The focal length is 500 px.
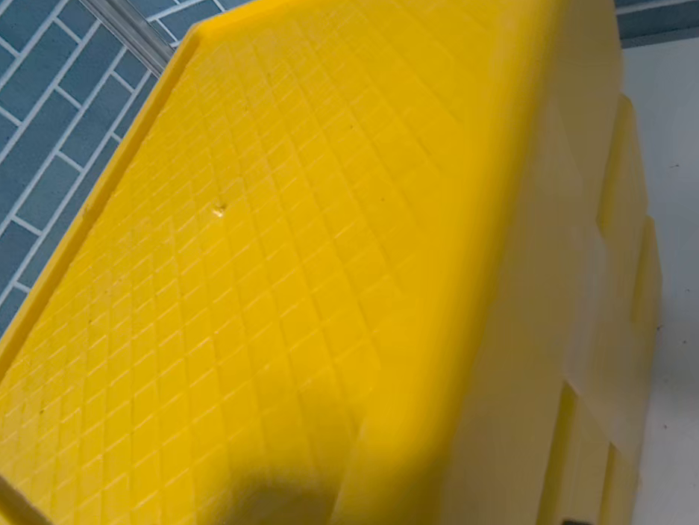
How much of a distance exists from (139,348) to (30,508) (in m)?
0.049

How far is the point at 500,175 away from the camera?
4.26 inches

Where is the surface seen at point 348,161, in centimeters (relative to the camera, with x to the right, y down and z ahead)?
(0.0, -2.6, 13.8)

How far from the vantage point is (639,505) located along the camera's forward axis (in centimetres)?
25.2

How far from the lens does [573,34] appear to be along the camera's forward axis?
12.7cm

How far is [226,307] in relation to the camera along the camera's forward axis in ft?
0.454

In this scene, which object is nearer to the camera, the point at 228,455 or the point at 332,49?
the point at 228,455

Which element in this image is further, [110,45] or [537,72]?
[110,45]

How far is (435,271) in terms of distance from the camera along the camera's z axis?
4.09 inches

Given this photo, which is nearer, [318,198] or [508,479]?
[508,479]

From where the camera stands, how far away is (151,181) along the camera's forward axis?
19.8 cm

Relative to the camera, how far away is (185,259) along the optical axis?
0.526 ft

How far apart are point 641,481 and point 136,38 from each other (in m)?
0.721

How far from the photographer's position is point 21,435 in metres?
0.163

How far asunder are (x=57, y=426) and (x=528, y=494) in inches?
5.36

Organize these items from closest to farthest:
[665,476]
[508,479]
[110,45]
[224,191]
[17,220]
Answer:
[508,479] → [224,191] → [665,476] → [17,220] → [110,45]

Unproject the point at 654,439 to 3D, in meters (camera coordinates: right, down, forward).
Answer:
(0.159, 0.086, 0.262)

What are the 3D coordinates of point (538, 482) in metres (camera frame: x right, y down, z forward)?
(0.048, 0.052, 0.128)

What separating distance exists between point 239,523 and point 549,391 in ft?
0.270

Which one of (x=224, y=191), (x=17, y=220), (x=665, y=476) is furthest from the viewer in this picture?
(x=17, y=220)

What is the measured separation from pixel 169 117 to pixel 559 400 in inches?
7.13

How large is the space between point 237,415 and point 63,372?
0.084 metres

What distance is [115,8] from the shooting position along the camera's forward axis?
653 mm
